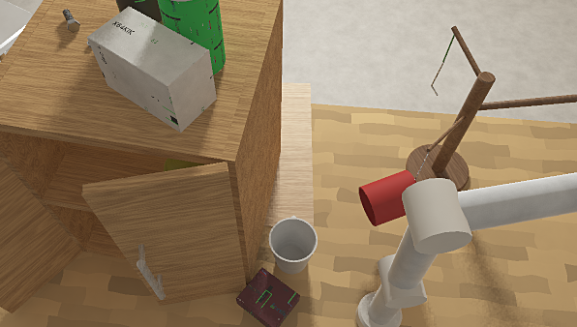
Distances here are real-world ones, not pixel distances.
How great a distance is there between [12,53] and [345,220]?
0.630 metres

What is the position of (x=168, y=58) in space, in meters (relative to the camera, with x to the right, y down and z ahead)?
(-0.125, -0.110, 0.486)

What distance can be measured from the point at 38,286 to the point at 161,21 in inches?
21.00

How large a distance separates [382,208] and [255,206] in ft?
0.695

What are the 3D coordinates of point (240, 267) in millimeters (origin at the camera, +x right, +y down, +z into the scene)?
(-76, 166, 737)

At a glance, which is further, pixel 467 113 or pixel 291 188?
pixel 291 188

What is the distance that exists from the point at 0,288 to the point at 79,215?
17.1 centimetres

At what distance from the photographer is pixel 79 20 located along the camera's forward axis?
63.3 centimetres

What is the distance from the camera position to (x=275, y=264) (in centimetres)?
86.8

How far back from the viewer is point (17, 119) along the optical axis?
21.10 inches

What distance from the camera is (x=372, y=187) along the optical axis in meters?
0.794

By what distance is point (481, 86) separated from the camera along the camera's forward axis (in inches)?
30.14

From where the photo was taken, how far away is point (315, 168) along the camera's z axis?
0.989 meters

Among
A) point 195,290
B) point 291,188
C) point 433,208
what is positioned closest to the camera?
point 433,208

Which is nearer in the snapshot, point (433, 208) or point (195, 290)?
point (433, 208)

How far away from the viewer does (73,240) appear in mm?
821

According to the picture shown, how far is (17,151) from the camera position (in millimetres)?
622
